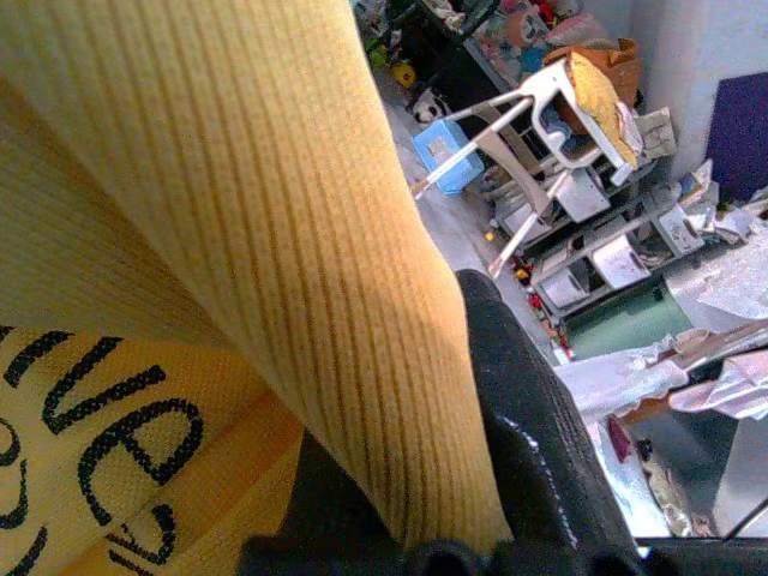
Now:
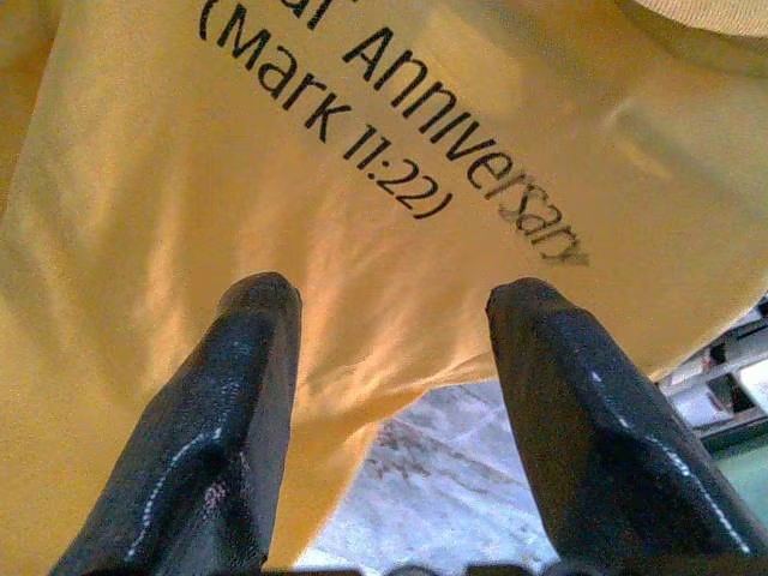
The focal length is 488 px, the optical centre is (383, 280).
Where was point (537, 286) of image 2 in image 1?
on the gripper
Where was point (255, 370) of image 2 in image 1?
on the gripper
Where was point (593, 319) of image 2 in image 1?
on the gripper
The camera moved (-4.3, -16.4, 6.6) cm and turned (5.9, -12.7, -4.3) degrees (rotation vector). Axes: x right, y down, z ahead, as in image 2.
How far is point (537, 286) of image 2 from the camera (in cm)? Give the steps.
Same point in image 1: it moves with the camera, so can't triangulate
Depth by eye ≈ 9.8 cm
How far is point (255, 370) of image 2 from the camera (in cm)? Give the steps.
Same point in image 1: it moves with the camera, so can't triangulate
Depth by eye ≈ 6.5 cm
